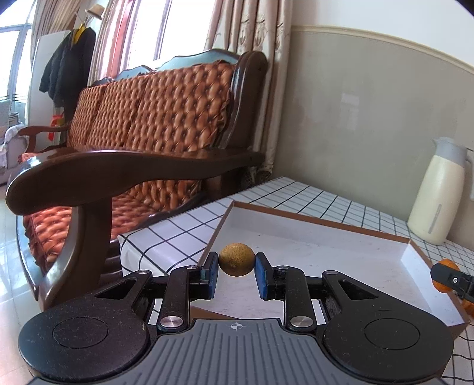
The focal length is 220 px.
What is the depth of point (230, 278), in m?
0.246
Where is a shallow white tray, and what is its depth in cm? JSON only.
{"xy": [387, 262], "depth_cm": 30.7}
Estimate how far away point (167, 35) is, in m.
1.036
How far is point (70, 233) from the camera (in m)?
0.316
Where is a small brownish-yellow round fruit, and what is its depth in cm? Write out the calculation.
Position in the image: (236, 257)
Opposite edges: (236, 243), (236, 276)
Size in the image = 276 - 243 = 33 px
Real size: about 2.1 cm
Distance from the camera = focal length * real size / size in the image = 220 * 2.1 / 33 = 14.0 cm
